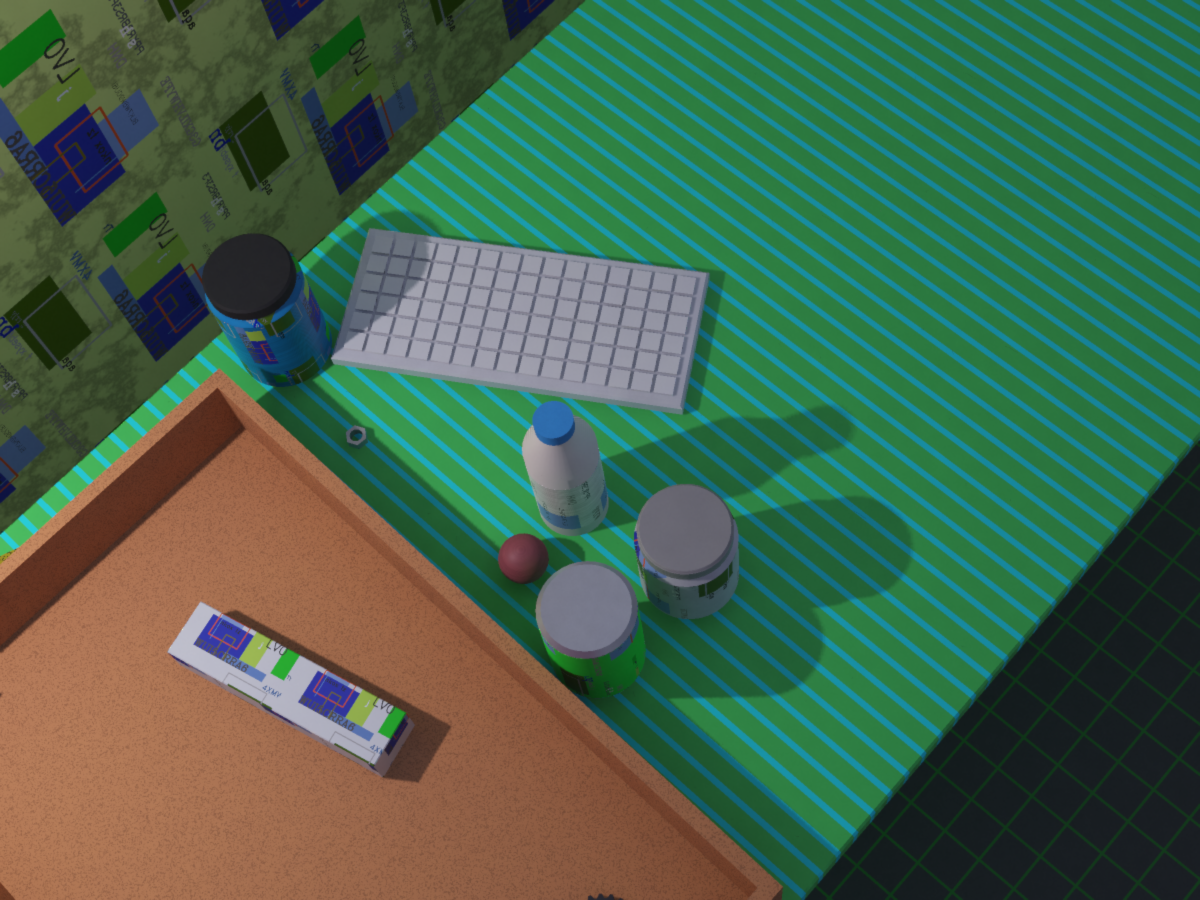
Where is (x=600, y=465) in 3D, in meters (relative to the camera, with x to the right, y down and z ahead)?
(0.000, 0.012, 1.301)

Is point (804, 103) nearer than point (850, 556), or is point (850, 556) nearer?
point (850, 556)

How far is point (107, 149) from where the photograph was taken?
171.7 cm

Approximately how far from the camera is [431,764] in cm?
129.3

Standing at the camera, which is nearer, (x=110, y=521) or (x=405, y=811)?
(x=405, y=811)

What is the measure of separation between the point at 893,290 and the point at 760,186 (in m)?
0.15

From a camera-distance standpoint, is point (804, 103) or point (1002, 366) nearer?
point (1002, 366)

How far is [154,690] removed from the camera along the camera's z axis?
1336mm

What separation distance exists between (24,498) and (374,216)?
71.8 centimetres

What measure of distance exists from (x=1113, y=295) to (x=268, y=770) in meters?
0.79

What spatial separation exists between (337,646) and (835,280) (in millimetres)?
514

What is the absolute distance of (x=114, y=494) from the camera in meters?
1.35

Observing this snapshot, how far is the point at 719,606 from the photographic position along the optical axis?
51.93 inches

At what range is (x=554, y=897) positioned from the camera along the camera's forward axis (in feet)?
4.08

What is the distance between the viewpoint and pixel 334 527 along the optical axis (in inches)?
54.37

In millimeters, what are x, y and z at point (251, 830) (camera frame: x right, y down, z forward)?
(-263, 287, 1284)

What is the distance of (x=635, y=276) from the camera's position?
1.44 meters
